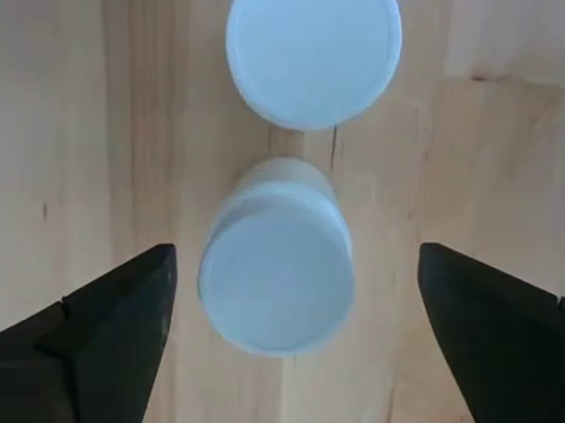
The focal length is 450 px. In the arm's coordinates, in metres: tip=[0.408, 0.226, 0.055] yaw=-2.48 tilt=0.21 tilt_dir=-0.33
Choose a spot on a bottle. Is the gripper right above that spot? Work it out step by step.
Bottle: pixel (277, 272)
Spot straight below the gripper: (308, 267)
Gap right in the image ≈ -0.006 m
Gap up in the image ≈ 0.002 m
Image right, in the arm's axes = (cos(yaw), sin(yaw)) = (cos(-2.48), sin(-2.48)) = (-0.789, -0.614)
Image up, in the arm's axes = (-sin(yaw), cos(yaw)) = (0.614, -0.789)
Move = gap right × image right + gap up × image up = -0.006 × (-0.789, -0.614) + 0.002 × (0.614, -0.789) = (0.006, 0.002) m
Target = tip + move = (0.408, 0.226) + (0.006, 0.002) = (0.414, 0.228) m
Length of the move = √(0.006² + 0.002²) = 0.006 m
Lined up (within 0.02 m)? 0.006 < 0.02, so yes
